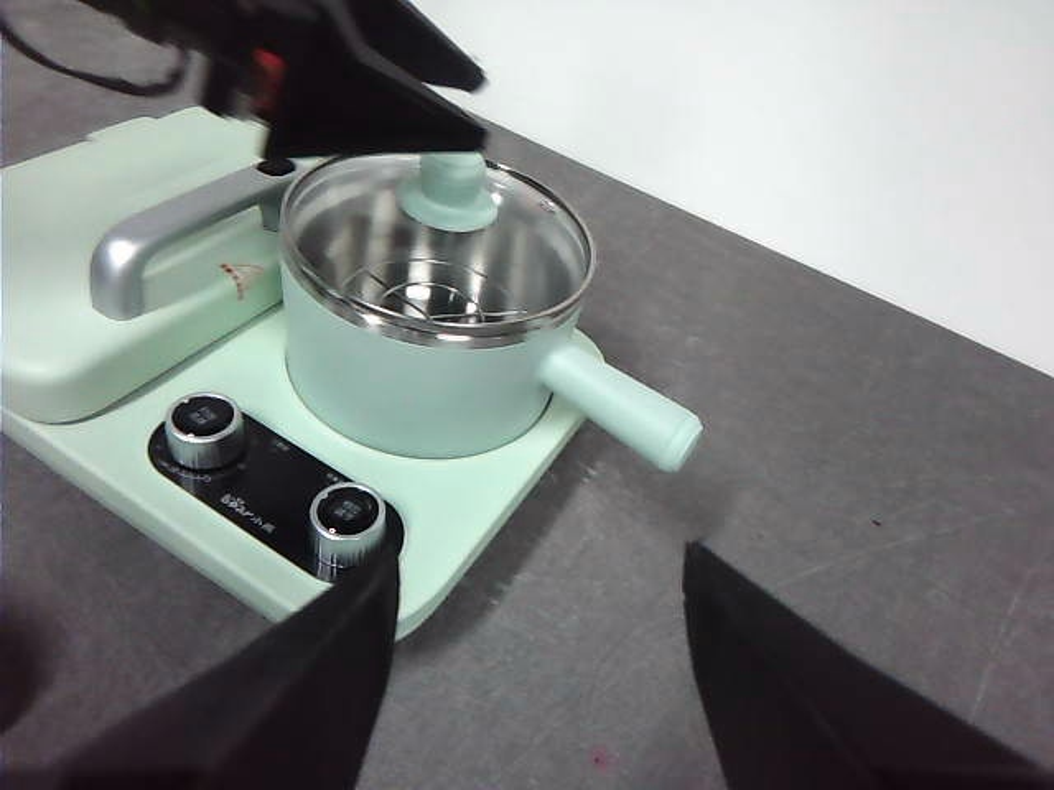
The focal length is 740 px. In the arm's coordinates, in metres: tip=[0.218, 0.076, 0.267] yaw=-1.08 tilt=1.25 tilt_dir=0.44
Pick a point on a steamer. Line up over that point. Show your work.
Steamer: at (432, 366)
Spot straight below the gripper: below the picture
Offset right in the picture ≈ -0.032 m
Offset up in the picture ≈ 0.192 m
Picture right, in the arm's axes = (cos(yaw), sin(yaw)) = (cos(-1.08), sin(-1.08)) = (0.471, -0.882)
Picture up, in the arm's axes = (-sin(yaw), cos(yaw)) = (0.882, 0.471)
Move = offset right × picture right + offset up × picture up = -0.032 × (0.471, -0.882) + 0.192 × (0.882, 0.471) = (0.154, 0.119) m
New position = tip + move = (0.218, 0.076) + (0.154, 0.119) = (0.372, 0.195) m
Length of the move = √(0.154² + 0.119²) = 0.195 m
Lined up before moving (within 0.02 m)? 0.195 ≥ 0.02, so no
